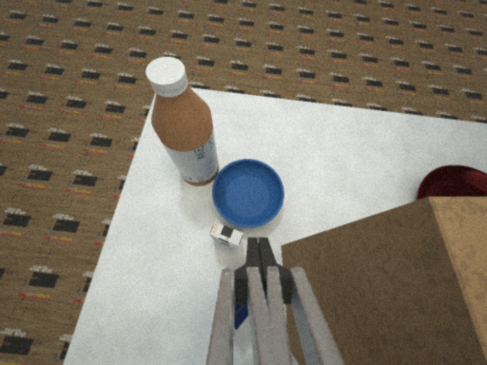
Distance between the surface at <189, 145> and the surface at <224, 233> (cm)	11 cm
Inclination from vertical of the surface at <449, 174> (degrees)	64°
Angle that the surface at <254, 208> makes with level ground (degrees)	0°
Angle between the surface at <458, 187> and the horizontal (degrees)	0°
